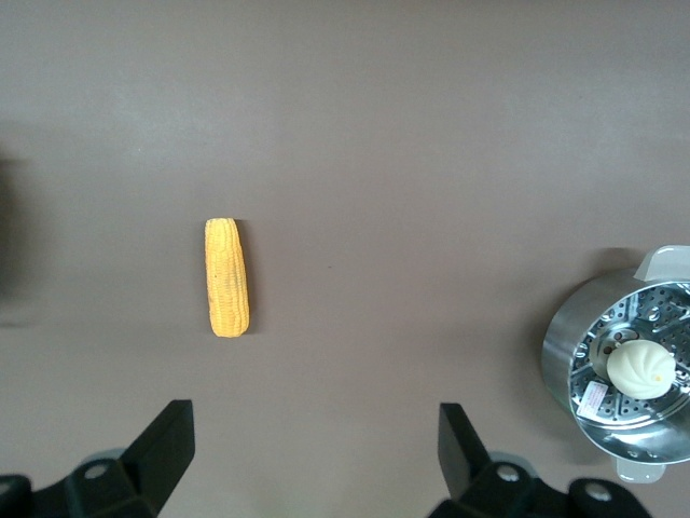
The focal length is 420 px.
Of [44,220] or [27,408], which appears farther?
[27,408]

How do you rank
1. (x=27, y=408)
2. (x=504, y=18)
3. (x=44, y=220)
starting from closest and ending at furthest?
1. (x=504, y=18)
2. (x=44, y=220)
3. (x=27, y=408)

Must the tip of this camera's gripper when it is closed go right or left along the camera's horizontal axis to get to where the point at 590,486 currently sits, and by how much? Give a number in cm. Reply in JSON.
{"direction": "right", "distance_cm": 6.8}

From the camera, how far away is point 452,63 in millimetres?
514

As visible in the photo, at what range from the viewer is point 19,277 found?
0.574m

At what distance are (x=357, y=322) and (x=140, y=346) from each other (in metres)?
0.310

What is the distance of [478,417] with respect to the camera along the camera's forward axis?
599 mm

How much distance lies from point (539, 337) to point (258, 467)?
1.481 ft

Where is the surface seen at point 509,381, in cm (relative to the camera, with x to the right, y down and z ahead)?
(22.9, 17.1, 58.8)

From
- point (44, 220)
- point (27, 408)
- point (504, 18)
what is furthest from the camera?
point (27, 408)

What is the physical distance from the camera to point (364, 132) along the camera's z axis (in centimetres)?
53.1

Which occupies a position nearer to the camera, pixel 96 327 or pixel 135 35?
pixel 135 35

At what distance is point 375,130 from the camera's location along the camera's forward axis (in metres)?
0.530

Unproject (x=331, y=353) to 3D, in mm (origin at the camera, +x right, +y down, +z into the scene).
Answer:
(-23, 130, 586)

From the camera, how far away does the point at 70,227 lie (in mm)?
560

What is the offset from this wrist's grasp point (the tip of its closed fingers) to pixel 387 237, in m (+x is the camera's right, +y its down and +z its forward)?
(0.064, -0.090, 0.391)

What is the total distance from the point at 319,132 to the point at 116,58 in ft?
0.888

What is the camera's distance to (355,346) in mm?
583

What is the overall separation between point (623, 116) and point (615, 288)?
0.218 meters

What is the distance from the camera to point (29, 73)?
0.525 metres

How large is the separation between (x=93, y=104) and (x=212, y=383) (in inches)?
15.98

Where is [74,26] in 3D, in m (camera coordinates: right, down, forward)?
(-0.339, -0.291, 0.514)

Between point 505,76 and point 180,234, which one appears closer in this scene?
point 505,76

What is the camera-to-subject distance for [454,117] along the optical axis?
1.724 feet

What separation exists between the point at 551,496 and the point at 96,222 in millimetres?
610

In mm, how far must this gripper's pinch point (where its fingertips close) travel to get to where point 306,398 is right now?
459

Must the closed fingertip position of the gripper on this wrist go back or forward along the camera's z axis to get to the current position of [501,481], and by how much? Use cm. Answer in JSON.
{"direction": "back", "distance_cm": 6.3}
